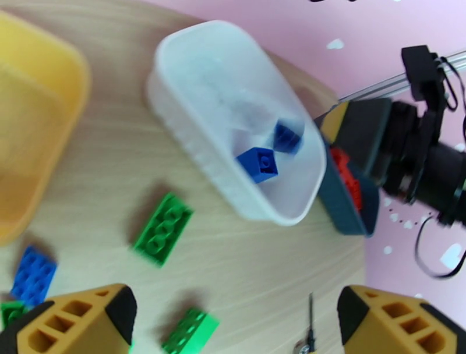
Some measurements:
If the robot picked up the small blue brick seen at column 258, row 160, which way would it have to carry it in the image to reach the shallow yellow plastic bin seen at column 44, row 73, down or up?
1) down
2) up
2
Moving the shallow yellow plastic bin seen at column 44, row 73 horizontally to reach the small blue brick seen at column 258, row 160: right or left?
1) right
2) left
1
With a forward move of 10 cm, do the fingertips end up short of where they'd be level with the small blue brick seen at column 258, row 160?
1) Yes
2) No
1
